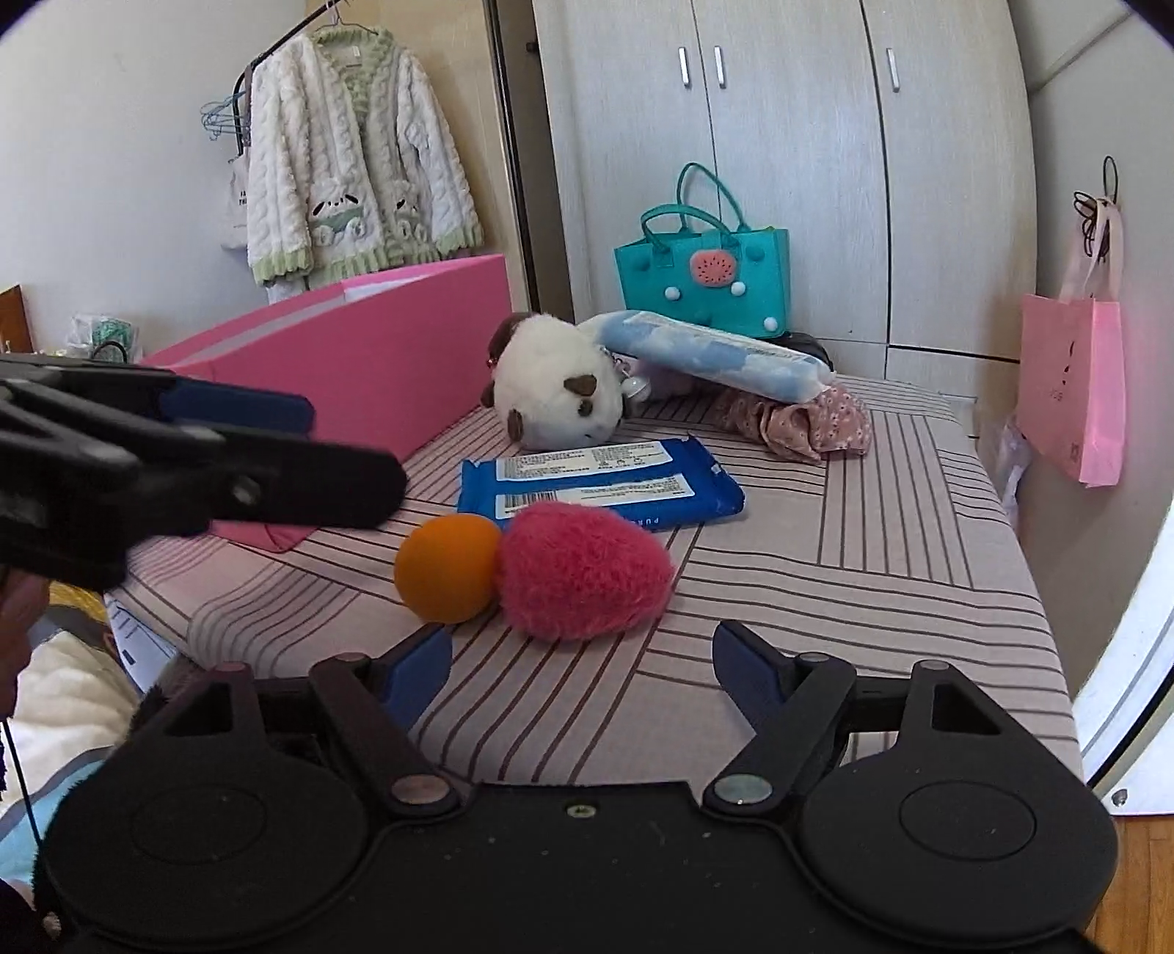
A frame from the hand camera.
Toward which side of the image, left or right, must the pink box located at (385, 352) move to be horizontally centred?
right
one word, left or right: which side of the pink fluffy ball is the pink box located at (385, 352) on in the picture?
left
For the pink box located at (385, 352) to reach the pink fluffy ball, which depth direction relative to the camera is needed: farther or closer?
closer
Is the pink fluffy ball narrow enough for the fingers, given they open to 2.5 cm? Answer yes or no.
no
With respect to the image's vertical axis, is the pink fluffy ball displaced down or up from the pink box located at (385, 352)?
down
